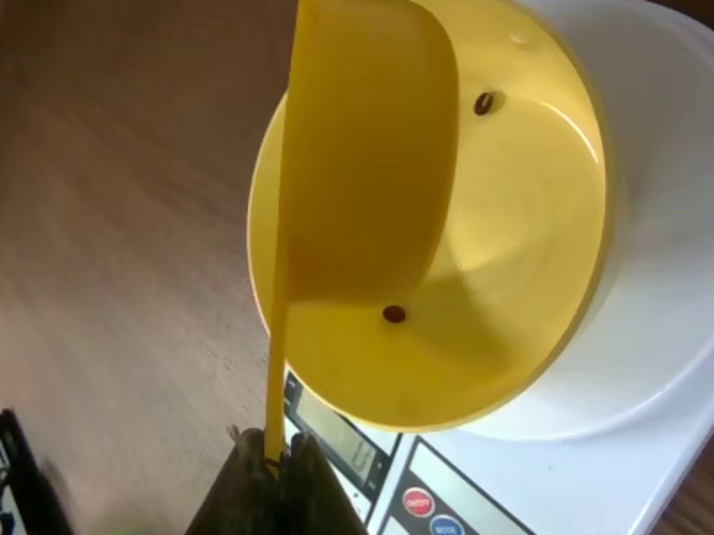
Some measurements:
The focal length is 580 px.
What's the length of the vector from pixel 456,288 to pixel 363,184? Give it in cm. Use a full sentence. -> Pixel 456,288 and pixel 363,184 sit about 10.8 cm from each other.
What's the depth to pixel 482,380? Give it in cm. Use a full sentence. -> Looking through the camera, pixel 482,380 is about 17.6 cm away.
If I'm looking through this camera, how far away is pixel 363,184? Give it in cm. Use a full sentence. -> The distance from the camera to pixel 363,184 is 9.3 cm.
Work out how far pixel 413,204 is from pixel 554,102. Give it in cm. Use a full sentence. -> From pixel 413,204 to pixel 554,102 it is 9.5 cm.
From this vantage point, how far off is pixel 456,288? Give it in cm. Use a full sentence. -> Along the camera's viewing axis, pixel 456,288 is 19.5 cm out.
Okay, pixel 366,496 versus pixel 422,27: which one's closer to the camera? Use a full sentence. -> For pixel 366,496 versus pixel 422,27, closer to the camera is pixel 422,27.
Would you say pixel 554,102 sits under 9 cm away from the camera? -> no
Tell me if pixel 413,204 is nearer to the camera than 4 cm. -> no
